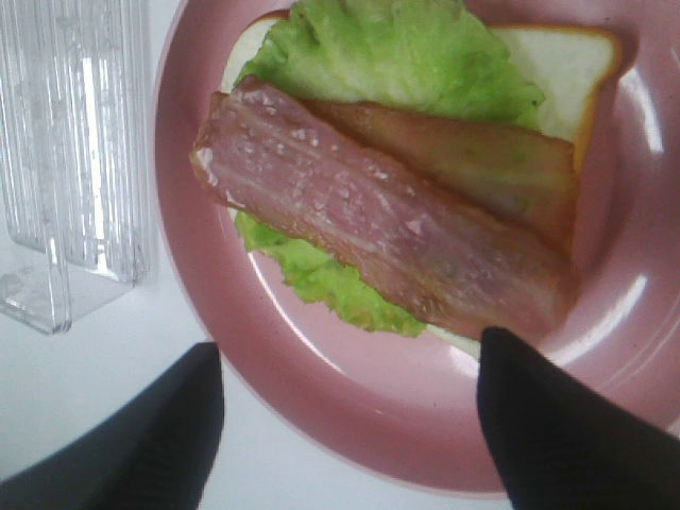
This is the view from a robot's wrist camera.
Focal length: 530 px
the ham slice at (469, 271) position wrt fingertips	3.9 cm right, then 0.6 cm up, then 4.1 cm forward
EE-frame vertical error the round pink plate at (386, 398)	6.7 cm down
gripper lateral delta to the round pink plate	2.0 cm right
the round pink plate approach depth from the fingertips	7.6 cm
